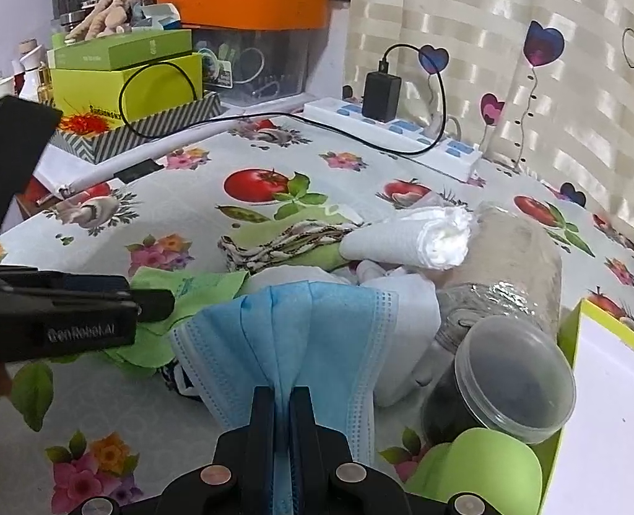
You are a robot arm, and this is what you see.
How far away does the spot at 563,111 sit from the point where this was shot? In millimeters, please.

about 424 millimeters

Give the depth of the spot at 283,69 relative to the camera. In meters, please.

about 0.627 meters

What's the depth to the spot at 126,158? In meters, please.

about 0.421 meters

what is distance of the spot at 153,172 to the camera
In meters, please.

about 0.388 meters

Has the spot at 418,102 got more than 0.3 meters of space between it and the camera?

yep

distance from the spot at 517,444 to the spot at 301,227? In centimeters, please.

about 18.9 centimeters

